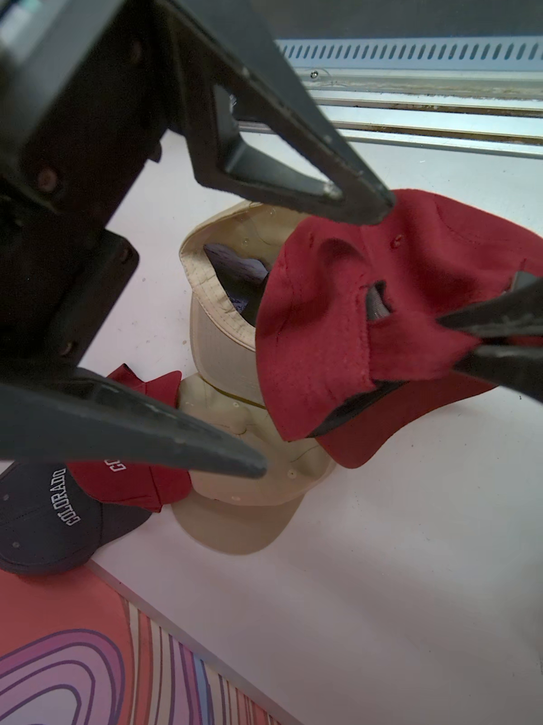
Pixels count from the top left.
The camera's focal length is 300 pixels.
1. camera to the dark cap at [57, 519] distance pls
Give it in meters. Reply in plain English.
In this image, the depth of the dark cap at [57, 519] is roughly 0.431 m.
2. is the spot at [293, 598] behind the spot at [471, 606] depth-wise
Yes.
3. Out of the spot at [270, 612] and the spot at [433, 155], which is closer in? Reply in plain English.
Comparing the spot at [270, 612] with the spot at [433, 155], the nearer to the camera is the spot at [433, 155].
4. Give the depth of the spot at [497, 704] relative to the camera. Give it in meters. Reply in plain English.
The z-distance from the camera to the spot at [497, 704] is 0.332 m.
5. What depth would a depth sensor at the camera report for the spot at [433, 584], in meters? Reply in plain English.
The spot at [433, 584] has a depth from the camera of 0.350 m.
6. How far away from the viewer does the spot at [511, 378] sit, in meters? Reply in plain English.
The depth of the spot at [511, 378] is 0.063 m.
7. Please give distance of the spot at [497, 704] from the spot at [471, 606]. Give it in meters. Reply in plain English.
The estimated distance from the spot at [471, 606] to the spot at [497, 704] is 0.091 m.
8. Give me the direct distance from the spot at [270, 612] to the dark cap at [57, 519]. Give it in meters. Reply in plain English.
Between the spot at [270, 612] and the dark cap at [57, 519], the distance is 0.297 m.
